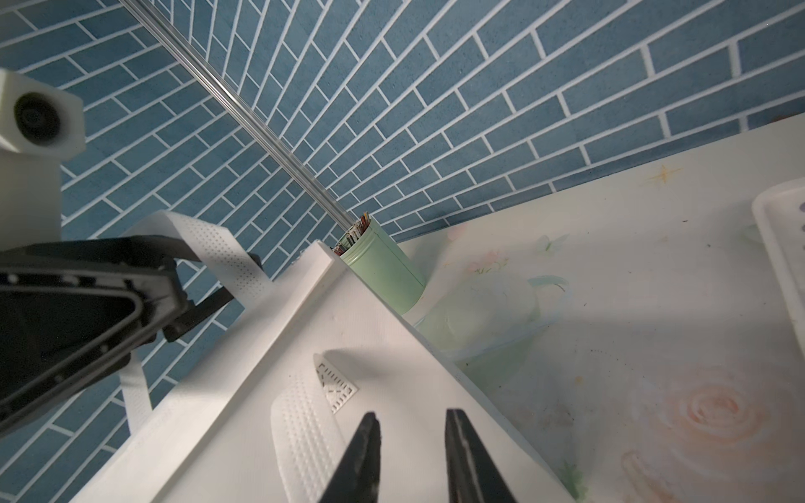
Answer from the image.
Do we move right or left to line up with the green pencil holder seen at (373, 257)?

left

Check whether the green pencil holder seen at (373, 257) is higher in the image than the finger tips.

yes

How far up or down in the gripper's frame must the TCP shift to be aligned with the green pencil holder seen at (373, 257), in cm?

12.7 cm down

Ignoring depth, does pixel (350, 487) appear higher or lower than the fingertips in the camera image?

lower

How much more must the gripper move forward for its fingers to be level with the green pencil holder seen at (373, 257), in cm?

~37.8 cm

